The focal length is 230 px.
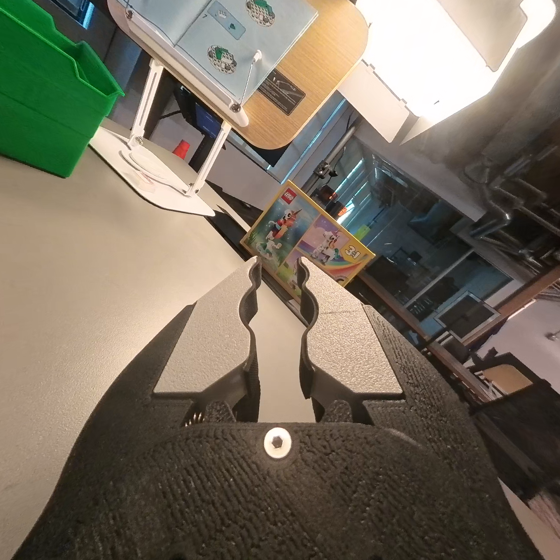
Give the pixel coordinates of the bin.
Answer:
(45, 100)

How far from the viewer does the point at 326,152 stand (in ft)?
16.04

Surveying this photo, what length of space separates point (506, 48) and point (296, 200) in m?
0.31

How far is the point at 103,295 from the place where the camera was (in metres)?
0.17

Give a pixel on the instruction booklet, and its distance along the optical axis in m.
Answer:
(218, 36), 0.331 m

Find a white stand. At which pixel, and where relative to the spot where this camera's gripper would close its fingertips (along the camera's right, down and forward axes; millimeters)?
(169, 178), offset (-203, -173, 280)

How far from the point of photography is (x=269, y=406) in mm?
191

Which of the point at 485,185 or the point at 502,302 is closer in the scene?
the point at 485,185

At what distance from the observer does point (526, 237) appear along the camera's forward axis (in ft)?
13.24

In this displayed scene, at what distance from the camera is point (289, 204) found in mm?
397

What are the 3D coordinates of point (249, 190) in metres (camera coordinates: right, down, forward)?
(-0.576, -1.690, 4.441)

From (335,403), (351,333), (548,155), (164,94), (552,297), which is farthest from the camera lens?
(552,297)

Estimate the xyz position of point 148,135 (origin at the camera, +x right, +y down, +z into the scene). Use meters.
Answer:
(-0.742, -0.819, 1.329)

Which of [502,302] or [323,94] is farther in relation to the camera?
[502,302]

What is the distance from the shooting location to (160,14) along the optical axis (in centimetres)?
32.7

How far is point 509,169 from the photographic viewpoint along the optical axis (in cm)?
307.0

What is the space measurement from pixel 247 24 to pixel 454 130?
4028 millimetres

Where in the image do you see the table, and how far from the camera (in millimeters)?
(75,288), 156 millimeters

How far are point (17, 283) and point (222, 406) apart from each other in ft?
0.52

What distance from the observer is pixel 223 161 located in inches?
137.60

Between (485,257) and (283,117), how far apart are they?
620.6 centimetres
